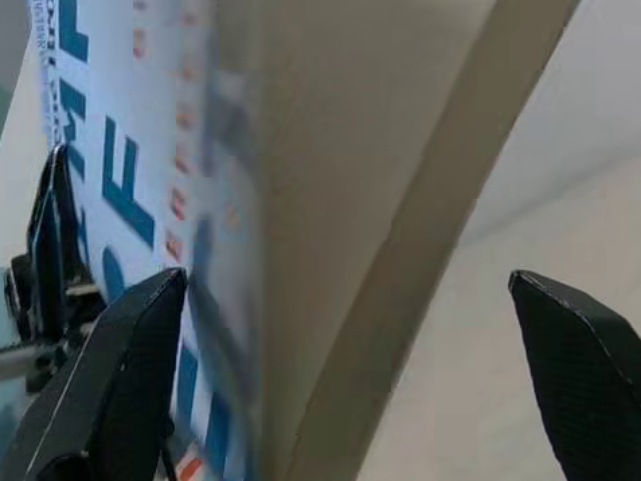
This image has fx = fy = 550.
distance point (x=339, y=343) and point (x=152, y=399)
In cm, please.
3.3 centimetres
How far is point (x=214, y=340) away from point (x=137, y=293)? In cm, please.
2.5 centimetres
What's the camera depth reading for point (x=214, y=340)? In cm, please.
11.5 centimetres
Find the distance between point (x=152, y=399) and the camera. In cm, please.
8.8 centimetres
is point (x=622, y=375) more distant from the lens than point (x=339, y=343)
nope
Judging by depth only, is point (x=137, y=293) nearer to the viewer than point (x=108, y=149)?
yep
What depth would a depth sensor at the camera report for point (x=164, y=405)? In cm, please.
9.3 centimetres
